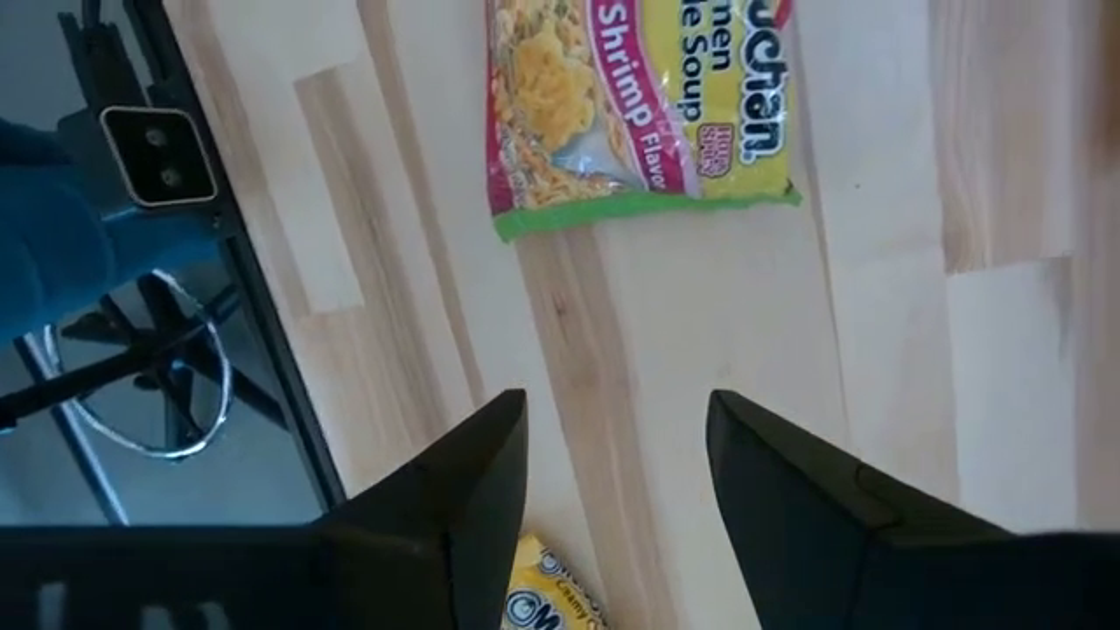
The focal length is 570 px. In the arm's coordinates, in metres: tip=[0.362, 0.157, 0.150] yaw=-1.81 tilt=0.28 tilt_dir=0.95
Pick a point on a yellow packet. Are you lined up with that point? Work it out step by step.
Yellow packet: pixel (550, 604)
Spot straight below the gripper: (680, 275)
Offset right in the picture ≈ -0.055 m
Offset up in the picture ≈ -0.171 m
Picture right, in the arm's axes = (cos(yaw), sin(yaw)) = (cos(-1.81), sin(-1.81)) = (-0.237, -0.972)
Picture up, in the arm's axes = (-sin(yaw), cos(yaw)) = (0.972, -0.237)
Move = offset right × picture right + offset up × picture up = -0.055 × (-0.237, -0.972) + (-0.171) × (0.972, -0.237) = (-0.153, 0.094) m
New position = tip + move = (0.362, 0.157) + (-0.153, 0.094) = (0.209, 0.251) m
Distance to move = √((-0.153)² + 0.094²) = 0.180 m
Lined up (within 0.02 m)? 0.180 ≥ 0.02, so no
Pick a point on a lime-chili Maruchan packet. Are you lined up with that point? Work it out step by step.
Lime-chili Maruchan packet: pixel (639, 111)
Spot straight below the gripper: (680, 275)
Offset right in the picture ≈ -0.014 m
Offset up in the picture ≈ 0.067 m
Picture right, in the arm's axes = (cos(yaw), sin(yaw)) = (cos(-1.81), sin(-1.81)) = (-0.237, -0.972)
Picture up, in the arm's axes = (-sin(yaw), cos(yaw)) = (0.972, -0.237)
Move = offset right × picture right + offset up × picture up = -0.014 × (-0.237, -0.972) + 0.067 × (0.972, -0.237) = (0.068, -0.002) m
New position = tip + move = (0.362, 0.157) + (0.068, -0.002) = (0.430, 0.155) m
Distance to move = √(0.068² + (-0.002)²) = 0.068 m
Lined up (within 0.02 m)? 0.068 ≥ 0.02, so no
